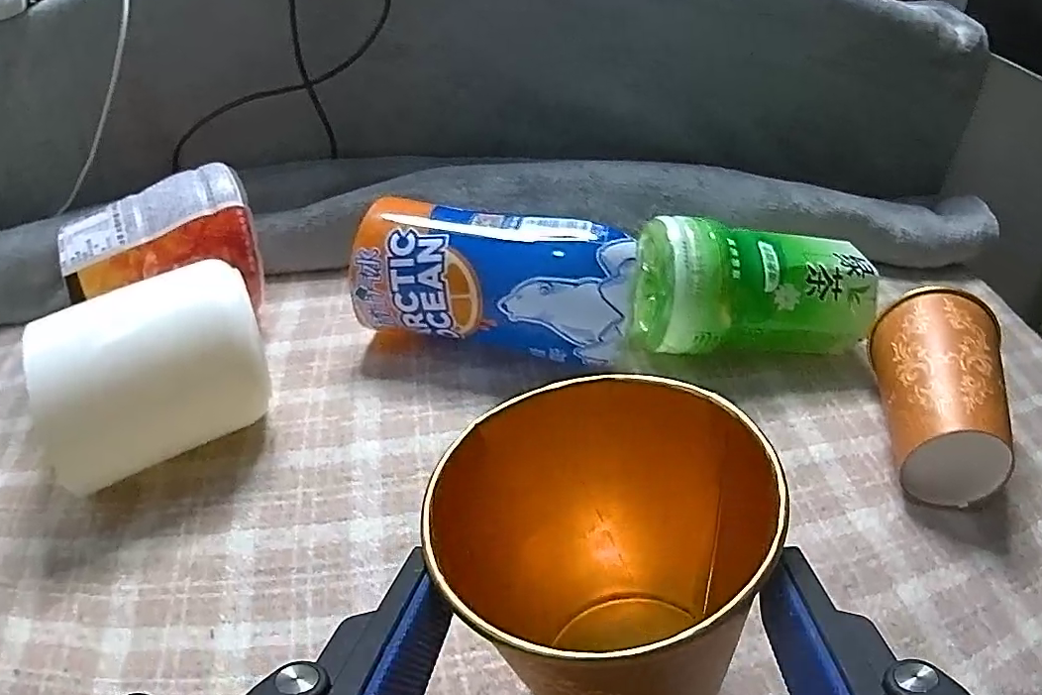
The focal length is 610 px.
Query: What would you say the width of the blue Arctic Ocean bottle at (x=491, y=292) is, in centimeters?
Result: about 5.7 centimeters
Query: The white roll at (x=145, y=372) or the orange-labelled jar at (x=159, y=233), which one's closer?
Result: the white roll
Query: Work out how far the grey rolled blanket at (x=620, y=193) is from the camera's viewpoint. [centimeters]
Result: about 34.7 centimeters
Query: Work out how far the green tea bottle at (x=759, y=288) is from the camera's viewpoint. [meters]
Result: about 0.264 meters
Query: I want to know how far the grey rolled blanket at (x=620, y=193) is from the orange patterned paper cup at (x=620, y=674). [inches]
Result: about 12.0 inches
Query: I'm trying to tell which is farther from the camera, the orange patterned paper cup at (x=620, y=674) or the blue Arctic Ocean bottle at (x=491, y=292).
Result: the blue Arctic Ocean bottle
